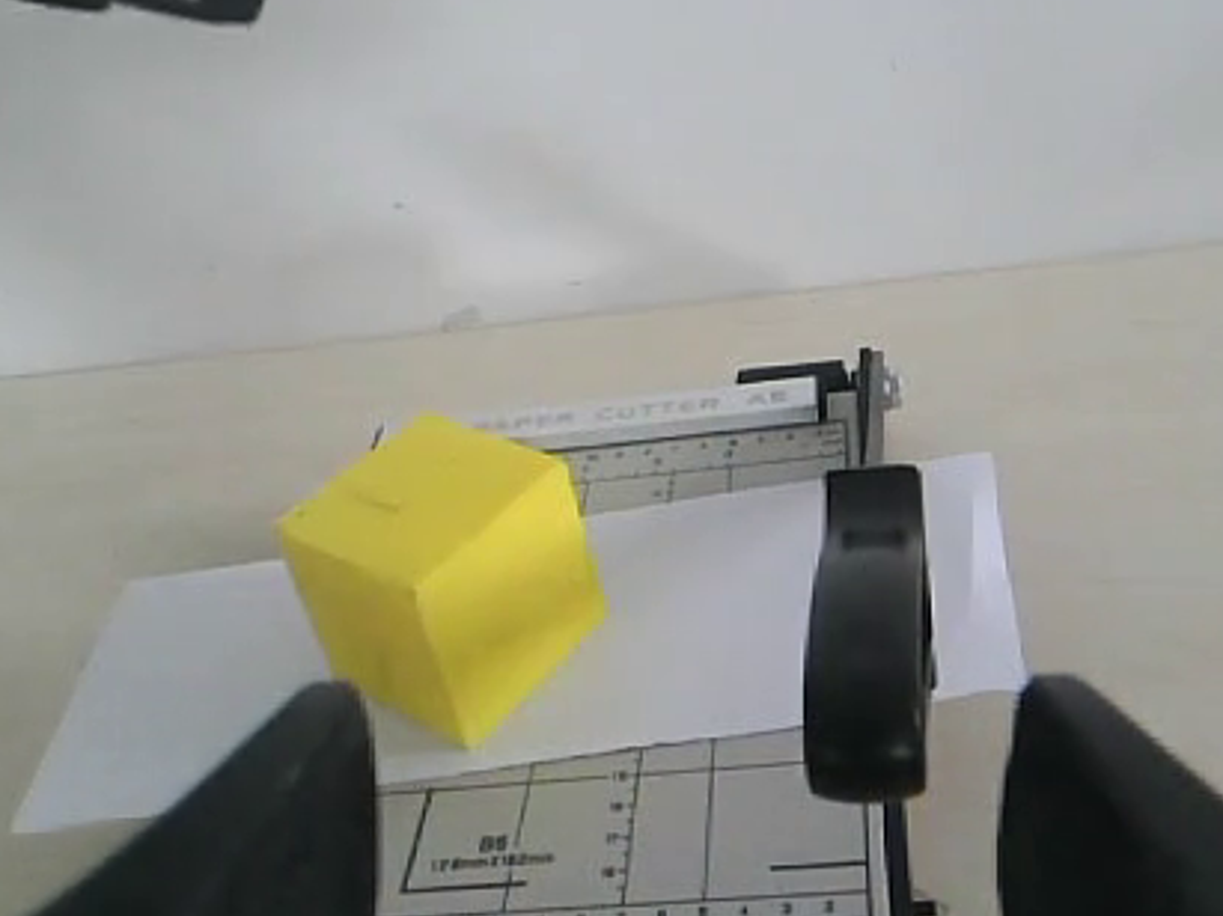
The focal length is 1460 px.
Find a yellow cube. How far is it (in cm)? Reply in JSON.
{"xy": [444, 572], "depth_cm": 38.3}
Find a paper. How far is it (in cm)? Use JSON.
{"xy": [694, 658], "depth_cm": 42.3}
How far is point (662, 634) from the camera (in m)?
0.433
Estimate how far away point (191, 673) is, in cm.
46.0
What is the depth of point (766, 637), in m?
0.424
